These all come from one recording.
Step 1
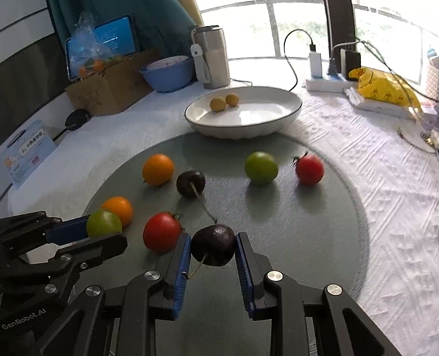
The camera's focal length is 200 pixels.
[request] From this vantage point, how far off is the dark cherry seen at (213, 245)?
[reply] 0.106 m
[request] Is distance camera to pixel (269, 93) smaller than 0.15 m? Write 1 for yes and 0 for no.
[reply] 0
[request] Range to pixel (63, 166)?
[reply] 0.337 m
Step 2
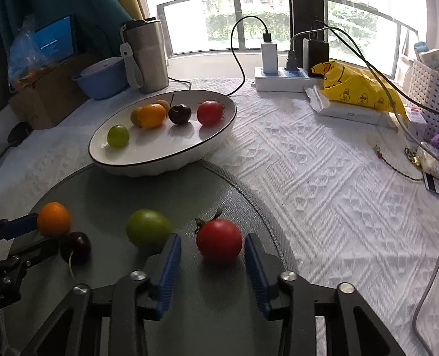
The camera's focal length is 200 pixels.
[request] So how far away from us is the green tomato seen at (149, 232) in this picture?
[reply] 0.113 m
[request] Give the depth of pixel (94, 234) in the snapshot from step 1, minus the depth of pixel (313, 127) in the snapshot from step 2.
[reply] -0.097 m
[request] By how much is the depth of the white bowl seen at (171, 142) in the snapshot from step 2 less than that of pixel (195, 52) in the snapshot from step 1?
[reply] 0.174 m
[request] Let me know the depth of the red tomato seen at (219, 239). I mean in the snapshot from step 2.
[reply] 0.108 m
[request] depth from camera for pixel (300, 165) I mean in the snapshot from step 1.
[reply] 0.171 m
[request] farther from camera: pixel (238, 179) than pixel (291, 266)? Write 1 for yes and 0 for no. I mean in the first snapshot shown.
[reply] 1
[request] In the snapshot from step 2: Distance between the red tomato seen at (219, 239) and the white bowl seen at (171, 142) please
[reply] 0.138 m
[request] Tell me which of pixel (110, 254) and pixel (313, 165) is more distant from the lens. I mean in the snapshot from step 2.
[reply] pixel (313, 165)
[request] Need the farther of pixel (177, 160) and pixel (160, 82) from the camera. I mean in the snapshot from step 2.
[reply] pixel (160, 82)
